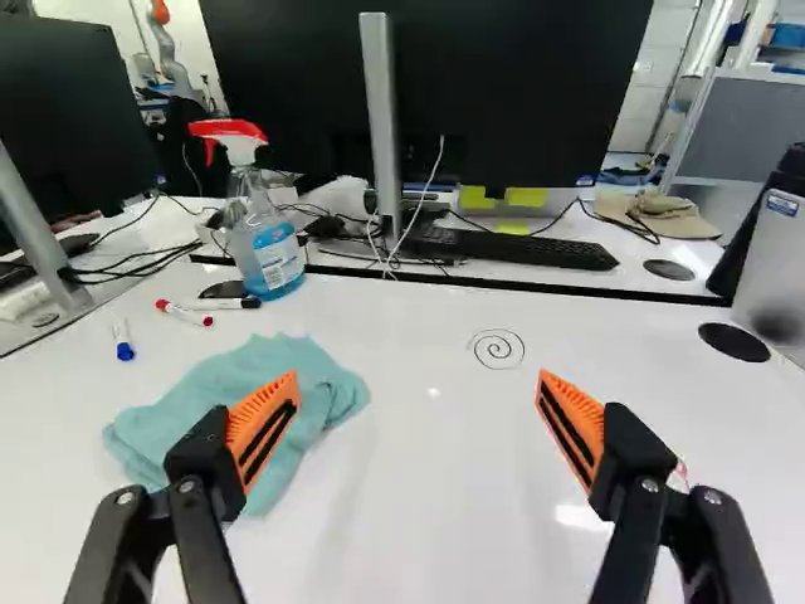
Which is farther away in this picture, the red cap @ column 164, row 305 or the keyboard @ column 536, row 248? keyboard
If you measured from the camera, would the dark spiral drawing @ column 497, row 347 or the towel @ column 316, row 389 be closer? towel
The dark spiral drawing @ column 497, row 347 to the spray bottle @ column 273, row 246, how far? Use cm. 38.4
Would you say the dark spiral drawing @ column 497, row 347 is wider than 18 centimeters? nope
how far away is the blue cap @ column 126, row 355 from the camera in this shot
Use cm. 39.6
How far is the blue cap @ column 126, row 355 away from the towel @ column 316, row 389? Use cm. 30.3
